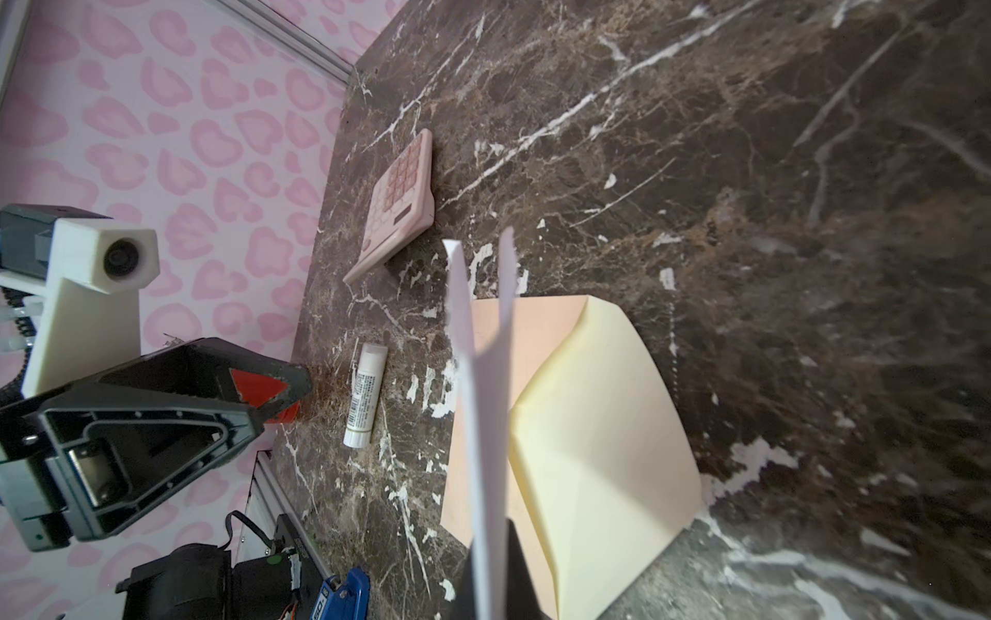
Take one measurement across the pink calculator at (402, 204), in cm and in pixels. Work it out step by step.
True size ~ 14.3 cm
Opposite edges: (384, 260), (428, 129)
Size in the image = sqrt((428 - 384)**2 + (260 - 129)**2) = 138 px
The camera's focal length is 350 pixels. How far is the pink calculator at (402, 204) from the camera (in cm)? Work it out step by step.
Depth = focal length * true size / size in the image = 350 * 14.3 / 138 = 36.3 cm
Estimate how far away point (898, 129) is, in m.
0.124
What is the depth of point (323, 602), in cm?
30.1
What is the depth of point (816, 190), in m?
0.138
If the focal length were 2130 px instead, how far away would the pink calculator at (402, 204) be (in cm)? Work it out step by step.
Depth = focal length * true size / size in the image = 2130 * 14.3 / 138 = 220.7 cm
